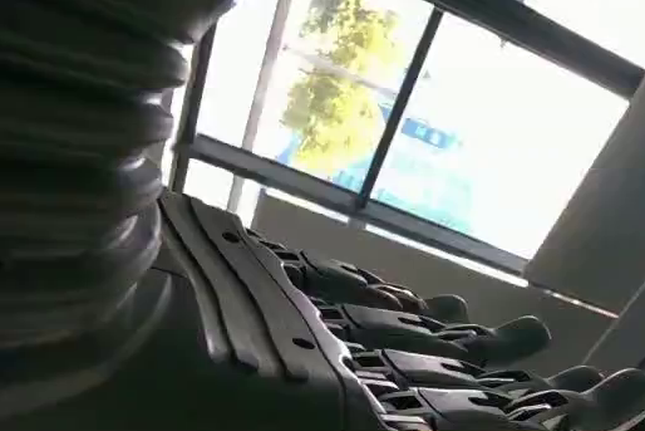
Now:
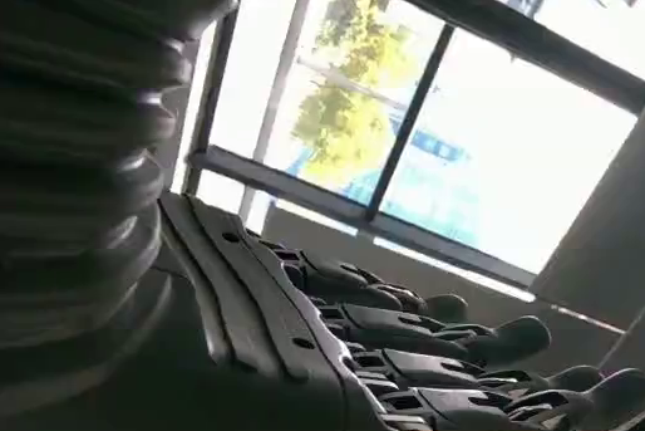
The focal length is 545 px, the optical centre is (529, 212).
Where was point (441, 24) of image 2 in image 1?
[429, 9]
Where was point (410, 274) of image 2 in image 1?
[401, 262]
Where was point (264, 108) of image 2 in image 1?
[251, 97]
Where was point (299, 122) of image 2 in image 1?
[287, 110]
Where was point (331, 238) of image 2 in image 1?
[323, 226]
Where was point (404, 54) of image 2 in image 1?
[393, 40]
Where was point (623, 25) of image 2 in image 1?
[613, 9]
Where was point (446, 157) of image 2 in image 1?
[437, 145]
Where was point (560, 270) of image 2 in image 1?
[552, 256]
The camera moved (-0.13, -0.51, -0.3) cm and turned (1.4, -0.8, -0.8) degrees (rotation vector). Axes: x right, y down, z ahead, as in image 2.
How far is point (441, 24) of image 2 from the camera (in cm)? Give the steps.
In image 1: (429, 9)
Lens distortion: small
Corrected for the turn = (429, 9) rotated by (-1.4, 0.8, 0.8) degrees = (440, 23)
Shift in x = 440 - 441 = -1 px, too small to triangulate
Estimated depth ≈ 298.4 cm
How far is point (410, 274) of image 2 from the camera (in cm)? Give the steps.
In image 1: (401, 262)
Lens distortion: small
Corrected for the turn = (401, 262) rotated by (-1.4, 0.8, 0.8) degrees = (408, 274)
Shift in x = 408 - 410 = -2 px, too small to triangulate
Estimated depth ≈ 352.8 cm
